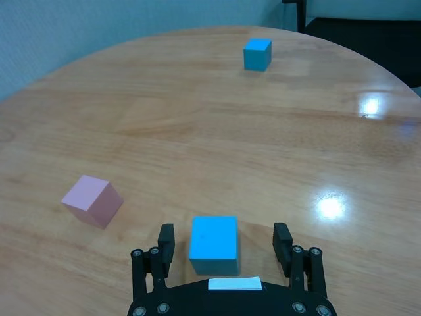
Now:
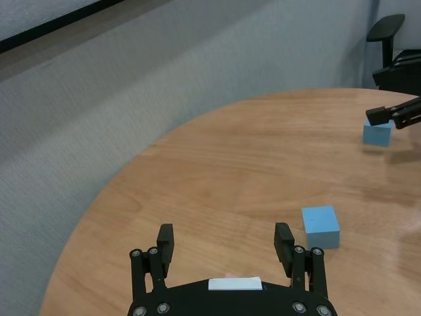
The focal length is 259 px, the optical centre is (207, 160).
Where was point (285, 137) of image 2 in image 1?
[178, 67]
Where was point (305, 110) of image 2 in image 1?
[202, 44]
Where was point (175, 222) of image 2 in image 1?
[50, 147]
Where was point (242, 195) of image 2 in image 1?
[124, 117]
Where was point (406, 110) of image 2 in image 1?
moved
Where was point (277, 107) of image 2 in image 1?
[176, 42]
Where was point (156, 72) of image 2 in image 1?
out of view
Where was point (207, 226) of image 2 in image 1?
[83, 146]
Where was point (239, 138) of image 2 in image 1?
[133, 69]
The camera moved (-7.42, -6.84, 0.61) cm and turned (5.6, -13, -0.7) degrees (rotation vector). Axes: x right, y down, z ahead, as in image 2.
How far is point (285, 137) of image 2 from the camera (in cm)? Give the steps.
In image 1: (178, 67)
Lens distortion: small
Without the rotation = (178, 67) rotated by (-5.6, 13, 0.7) degrees = (238, 95)
Disparity in x = 238 − 285 = -47 px
Pixels from centre = 238 − 207 = 31 px
Depth = (focal length × move right − pixels from centre × move ahead) ÷ disparity = (259 × (-7.42) − 31 × 0.61) ÷ (-47) = (-1921.78 − 18.91) ÷ (-47) = -1940.69 ÷ (-47) = 41.3 cm
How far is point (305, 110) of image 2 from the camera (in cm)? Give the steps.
In image 1: (202, 44)
Lens distortion: small
Without the rotation = (202, 44) rotated by (-5.6, 13, 0.7) degrees = (262, 71)
Disparity in x = 262 − 305 = -43 px
Pixels from centre = 262 − 207 = 55 px
Depth = (focal length × move right − pixels from centre × move ahead) ÷ disparity = (259 × (-7.42) − 55 × 0.61) ÷ (-43) = (-1921.78 − 33.55) ÷ (-43) = -1955.33 ÷ (-43) = 45.5 cm
